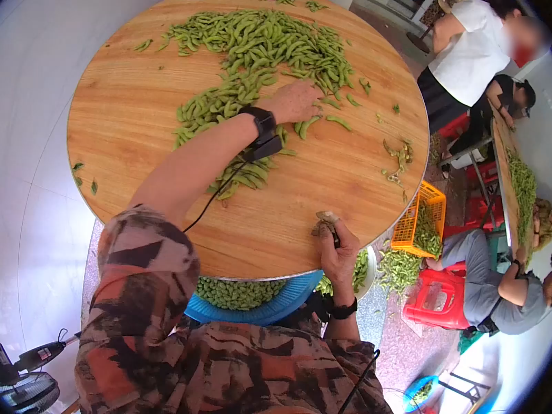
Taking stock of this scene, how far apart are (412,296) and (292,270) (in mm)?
1412

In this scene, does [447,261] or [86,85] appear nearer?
[86,85]

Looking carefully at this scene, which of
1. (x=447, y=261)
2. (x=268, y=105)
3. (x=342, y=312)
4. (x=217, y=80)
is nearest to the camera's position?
(x=268, y=105)

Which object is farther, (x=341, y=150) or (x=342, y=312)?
(x=341, y=150)

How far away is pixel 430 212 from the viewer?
4.213ft

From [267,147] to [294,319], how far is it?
391mm

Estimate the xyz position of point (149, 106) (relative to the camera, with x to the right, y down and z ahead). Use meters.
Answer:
(-0.291, -0.231, 0.385)

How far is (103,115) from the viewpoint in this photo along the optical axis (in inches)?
14.27

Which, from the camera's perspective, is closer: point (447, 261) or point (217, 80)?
point (217, 80)

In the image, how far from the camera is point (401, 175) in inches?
17.60

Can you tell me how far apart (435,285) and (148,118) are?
2.081 m

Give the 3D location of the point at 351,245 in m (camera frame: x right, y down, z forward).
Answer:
(0.123, 0.062, 0.325)

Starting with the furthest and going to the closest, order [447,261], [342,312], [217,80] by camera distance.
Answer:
[447,261] > [217,80] > [342,312]

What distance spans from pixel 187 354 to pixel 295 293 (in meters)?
0.287

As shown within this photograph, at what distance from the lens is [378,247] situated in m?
1.222

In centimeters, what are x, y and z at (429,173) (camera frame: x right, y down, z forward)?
(127.1, -25.7, 139.3)

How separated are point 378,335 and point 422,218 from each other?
2.820 feet

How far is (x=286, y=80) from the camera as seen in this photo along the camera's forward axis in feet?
1.467

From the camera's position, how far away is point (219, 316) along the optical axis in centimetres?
38.5

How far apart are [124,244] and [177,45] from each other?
57.1cm

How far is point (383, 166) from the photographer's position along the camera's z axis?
1.448 feet

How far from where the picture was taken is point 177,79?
40.7cm

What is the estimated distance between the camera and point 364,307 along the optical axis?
1.156 meters
